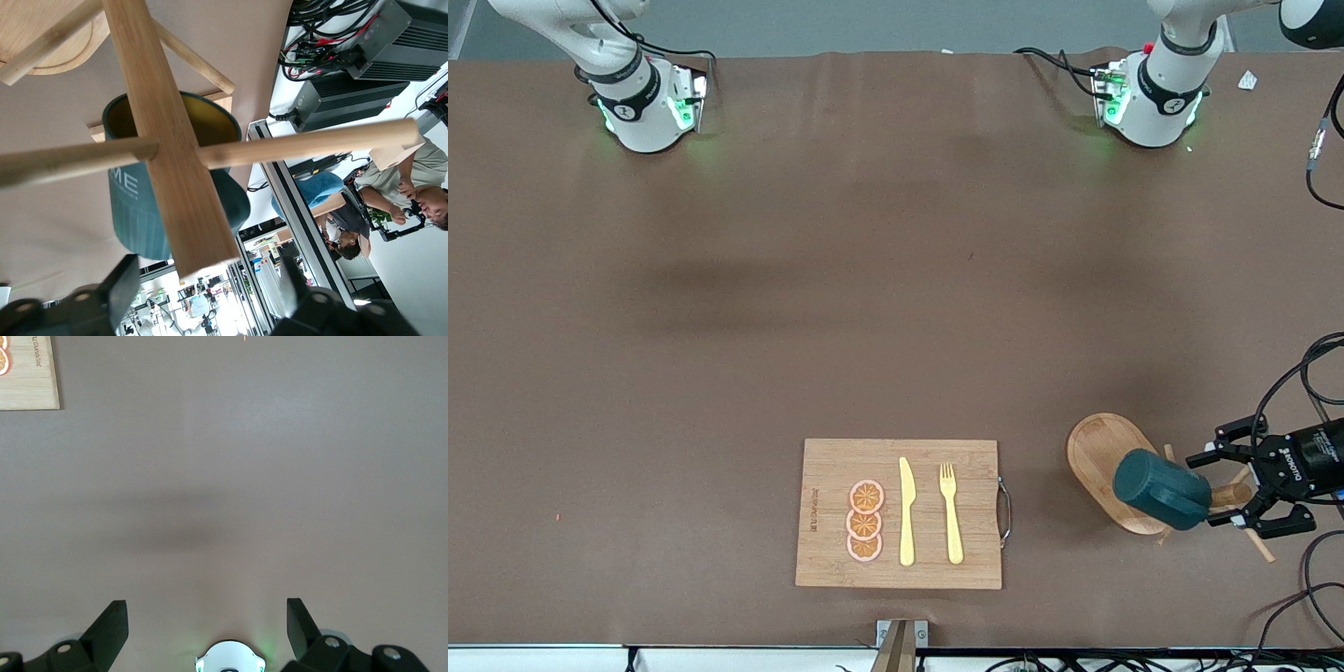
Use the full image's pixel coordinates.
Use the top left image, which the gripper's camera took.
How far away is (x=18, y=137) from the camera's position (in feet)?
1.300

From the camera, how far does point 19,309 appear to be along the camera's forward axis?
0.325 ft

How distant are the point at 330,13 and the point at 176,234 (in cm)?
42.0

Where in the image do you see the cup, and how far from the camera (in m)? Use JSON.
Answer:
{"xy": [150, 217], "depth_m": 0.140}

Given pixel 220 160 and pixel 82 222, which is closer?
pixel 220 160

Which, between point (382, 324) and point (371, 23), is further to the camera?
point (371, 23)

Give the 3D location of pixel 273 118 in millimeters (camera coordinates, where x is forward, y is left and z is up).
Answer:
(602, -104, 118)

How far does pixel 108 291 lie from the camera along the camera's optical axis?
0.381ft

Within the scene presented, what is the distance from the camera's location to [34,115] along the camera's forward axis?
14.63 inches

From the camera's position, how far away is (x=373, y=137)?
0.095m

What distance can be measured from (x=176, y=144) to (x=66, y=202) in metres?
0.615

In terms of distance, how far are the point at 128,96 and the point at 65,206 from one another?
608 millimetres

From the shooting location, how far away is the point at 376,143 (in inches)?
3.76

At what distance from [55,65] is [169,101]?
0.270 metres

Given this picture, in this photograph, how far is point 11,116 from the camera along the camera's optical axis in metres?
0.359

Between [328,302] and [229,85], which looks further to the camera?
[229,85]

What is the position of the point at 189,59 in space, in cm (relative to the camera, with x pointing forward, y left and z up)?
(18.5, 2.5, 7.6)

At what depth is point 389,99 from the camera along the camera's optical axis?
62.8 centimetres
